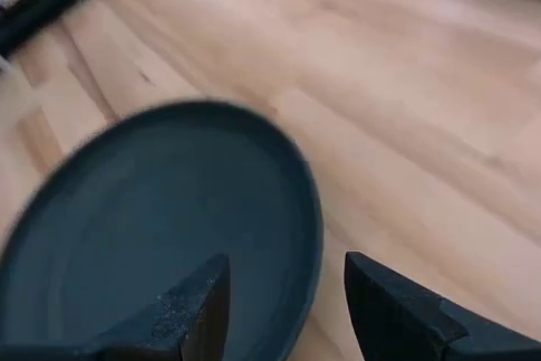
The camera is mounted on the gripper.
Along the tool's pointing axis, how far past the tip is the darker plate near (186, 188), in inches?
I'd say 4.6 inches.

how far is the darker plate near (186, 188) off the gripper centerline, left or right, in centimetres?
I'd say 5.4 centimetres left.

